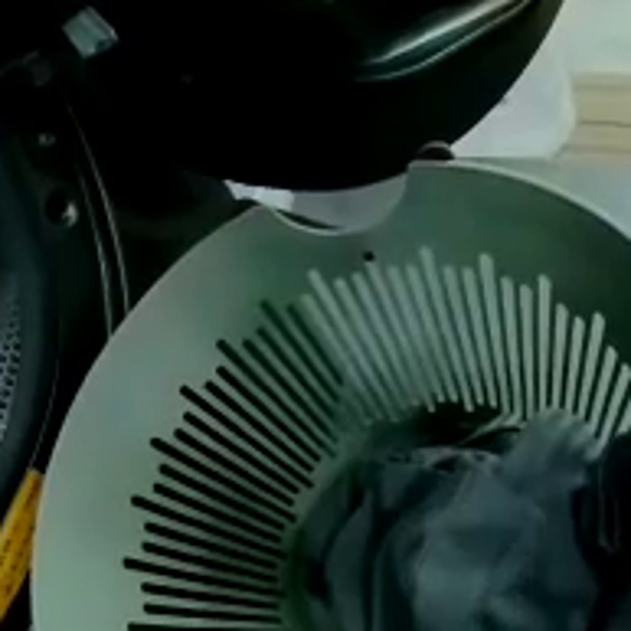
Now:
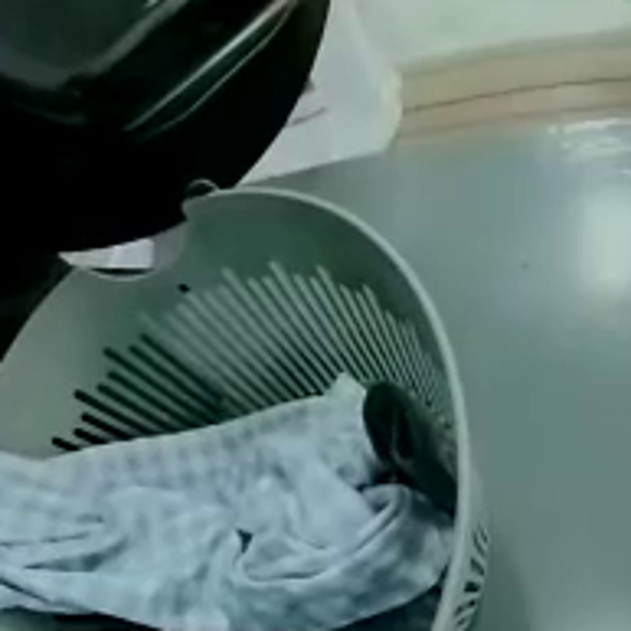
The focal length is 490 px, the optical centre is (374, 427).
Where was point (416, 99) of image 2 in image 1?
[588, 113]
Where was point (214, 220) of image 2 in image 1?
[430, 191]
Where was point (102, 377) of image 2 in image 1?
[251, 332]
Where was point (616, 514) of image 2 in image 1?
out of view
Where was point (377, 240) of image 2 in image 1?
out of view
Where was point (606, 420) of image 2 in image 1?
out of view
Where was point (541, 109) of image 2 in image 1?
out of view
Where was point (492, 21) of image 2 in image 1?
out of view
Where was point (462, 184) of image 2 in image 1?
out of view
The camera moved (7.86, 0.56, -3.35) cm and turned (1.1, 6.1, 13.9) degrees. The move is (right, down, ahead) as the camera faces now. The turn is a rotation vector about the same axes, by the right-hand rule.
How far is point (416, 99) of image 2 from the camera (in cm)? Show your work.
Match in image 1: (588, 113)
Lens distortion: too large to triangulate
Depth by eye ≈ 90.0 cm
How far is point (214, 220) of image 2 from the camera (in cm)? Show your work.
Match in image 1: (430, 191)
Lens distortion: too large to triangulate
Depth by eye ≈ 29.5 cm
